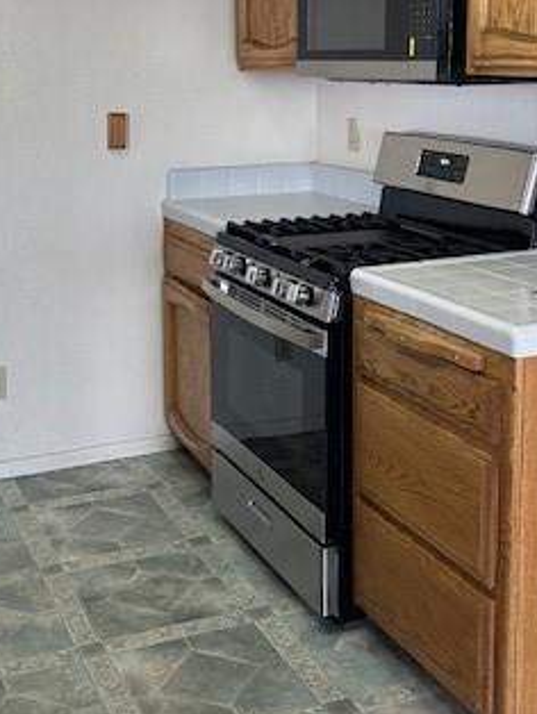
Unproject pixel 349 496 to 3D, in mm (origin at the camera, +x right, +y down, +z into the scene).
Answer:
(189, 327, 2742)

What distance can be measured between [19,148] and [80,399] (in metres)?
0.87

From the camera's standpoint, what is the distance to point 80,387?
3848 millimetres

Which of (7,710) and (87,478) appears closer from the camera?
(7,710)

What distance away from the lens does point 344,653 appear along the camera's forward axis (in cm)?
276

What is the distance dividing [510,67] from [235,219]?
1.19m

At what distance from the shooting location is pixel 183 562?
10.5 ft

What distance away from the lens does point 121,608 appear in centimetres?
296

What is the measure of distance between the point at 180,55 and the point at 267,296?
1231mm

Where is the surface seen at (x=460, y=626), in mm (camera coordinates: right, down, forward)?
(382, 534, 2352)

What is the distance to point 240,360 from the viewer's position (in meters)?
3.17

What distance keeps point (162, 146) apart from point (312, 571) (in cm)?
163

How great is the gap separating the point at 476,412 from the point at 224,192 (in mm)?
1916

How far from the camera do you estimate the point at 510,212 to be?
2858 millimetres

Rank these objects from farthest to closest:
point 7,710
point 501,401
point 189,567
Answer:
1. point 189,567
2. point 7,710
3. point 501,401

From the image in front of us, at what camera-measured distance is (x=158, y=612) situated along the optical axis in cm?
294

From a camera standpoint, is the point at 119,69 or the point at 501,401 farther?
the point at 119,69

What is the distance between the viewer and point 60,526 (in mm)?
3441

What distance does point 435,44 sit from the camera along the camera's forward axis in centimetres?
264

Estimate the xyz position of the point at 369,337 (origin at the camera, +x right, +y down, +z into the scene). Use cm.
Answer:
(23, -5, 256)

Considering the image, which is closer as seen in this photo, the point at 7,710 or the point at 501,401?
the point at 501,401

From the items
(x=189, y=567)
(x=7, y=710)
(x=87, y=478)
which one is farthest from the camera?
(x=87, y=478)

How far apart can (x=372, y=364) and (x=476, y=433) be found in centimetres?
40
